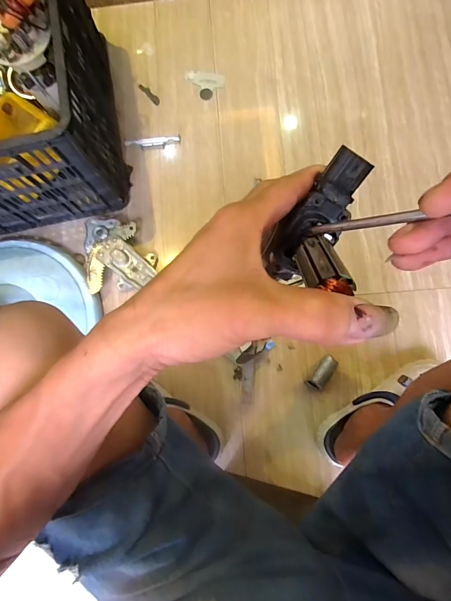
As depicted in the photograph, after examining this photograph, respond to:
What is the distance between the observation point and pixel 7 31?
0.583 m

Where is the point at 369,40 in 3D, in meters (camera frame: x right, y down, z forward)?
(0.337, -0.610, 0.802)

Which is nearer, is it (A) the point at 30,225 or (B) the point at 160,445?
(B) the point at 160,445

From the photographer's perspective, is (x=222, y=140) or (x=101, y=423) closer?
(x=101, y=423)

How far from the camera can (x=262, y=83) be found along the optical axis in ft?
2.627

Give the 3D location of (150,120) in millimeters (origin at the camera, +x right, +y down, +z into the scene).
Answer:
(-176, -422, 805)

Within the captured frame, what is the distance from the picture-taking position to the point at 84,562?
0.290 metres

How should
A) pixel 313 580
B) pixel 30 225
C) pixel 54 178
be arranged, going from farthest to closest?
pixel 30 225
pixel 54 178
pixel 313 580

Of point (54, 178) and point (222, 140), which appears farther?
point (222, 140)

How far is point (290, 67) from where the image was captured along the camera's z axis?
31.46 inches

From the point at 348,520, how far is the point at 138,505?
0.792 ft

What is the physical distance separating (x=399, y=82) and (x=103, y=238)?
0.766 m

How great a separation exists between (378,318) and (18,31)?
2.453 ft

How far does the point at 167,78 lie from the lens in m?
0.818

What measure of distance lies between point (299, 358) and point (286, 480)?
235mm

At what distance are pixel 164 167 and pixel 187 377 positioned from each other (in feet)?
1.562

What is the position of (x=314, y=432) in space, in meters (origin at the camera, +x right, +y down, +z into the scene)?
(0.174, 0.258, 0.672)

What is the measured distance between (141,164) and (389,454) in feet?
2.430

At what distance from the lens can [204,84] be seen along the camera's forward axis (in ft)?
2.652

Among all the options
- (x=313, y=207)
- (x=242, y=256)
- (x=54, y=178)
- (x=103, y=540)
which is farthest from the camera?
(x=54, y=178)

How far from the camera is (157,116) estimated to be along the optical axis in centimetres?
80.6

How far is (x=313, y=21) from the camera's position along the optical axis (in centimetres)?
81.7

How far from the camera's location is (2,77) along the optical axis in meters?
0.756
